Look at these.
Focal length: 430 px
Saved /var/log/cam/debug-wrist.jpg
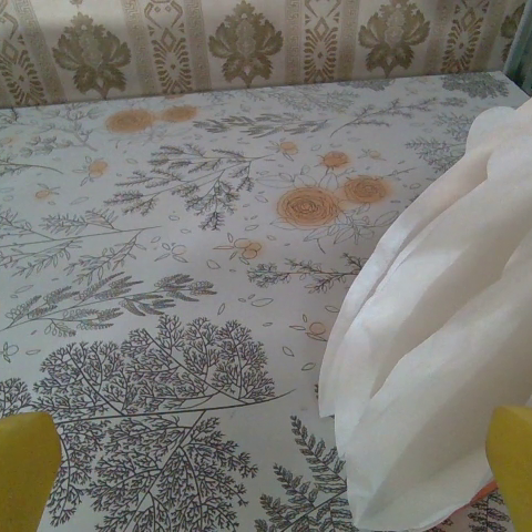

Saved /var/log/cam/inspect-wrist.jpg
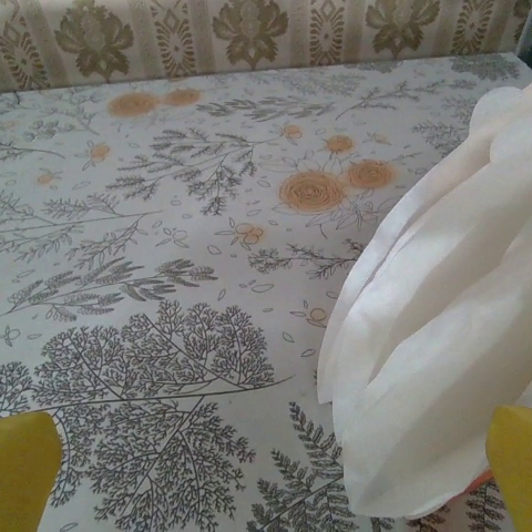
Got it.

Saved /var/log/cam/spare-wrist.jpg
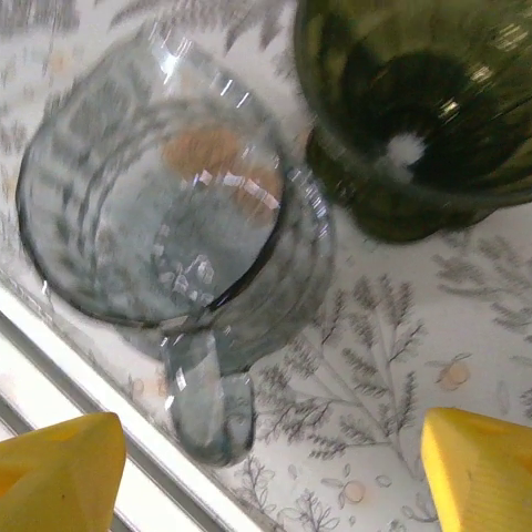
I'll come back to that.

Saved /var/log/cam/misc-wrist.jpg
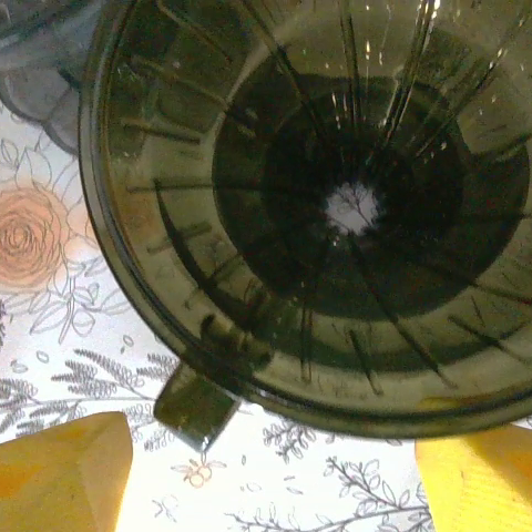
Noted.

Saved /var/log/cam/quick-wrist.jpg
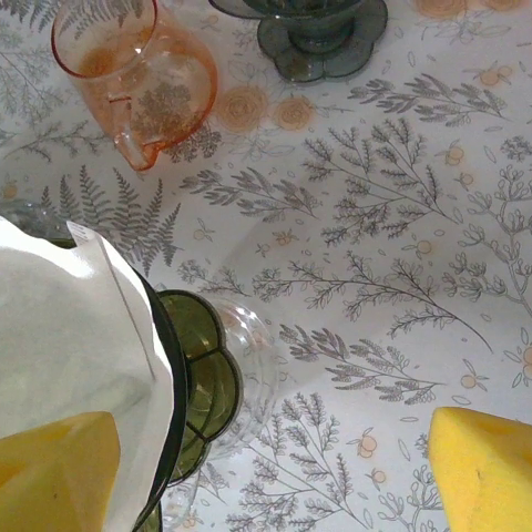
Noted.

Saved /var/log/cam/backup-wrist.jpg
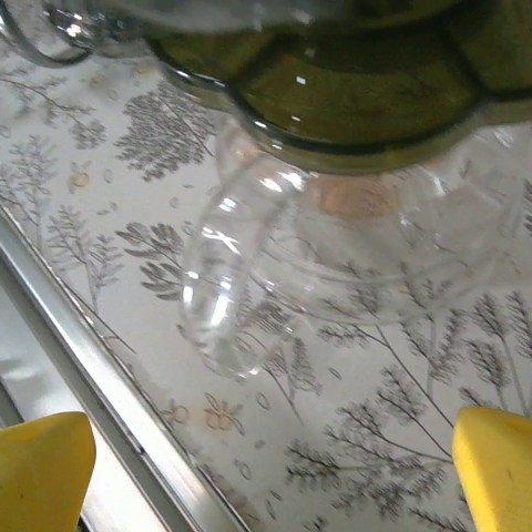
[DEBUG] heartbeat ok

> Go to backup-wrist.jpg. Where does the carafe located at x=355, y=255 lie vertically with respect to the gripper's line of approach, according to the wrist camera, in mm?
5 up
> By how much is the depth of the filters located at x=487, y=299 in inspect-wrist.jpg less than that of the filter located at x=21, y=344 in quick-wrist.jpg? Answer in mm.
23
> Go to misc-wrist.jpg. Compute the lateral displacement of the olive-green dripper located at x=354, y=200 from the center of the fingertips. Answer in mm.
29 right
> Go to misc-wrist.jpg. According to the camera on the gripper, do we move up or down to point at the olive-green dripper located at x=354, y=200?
up
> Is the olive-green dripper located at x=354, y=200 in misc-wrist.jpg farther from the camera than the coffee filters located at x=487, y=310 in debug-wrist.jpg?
yes
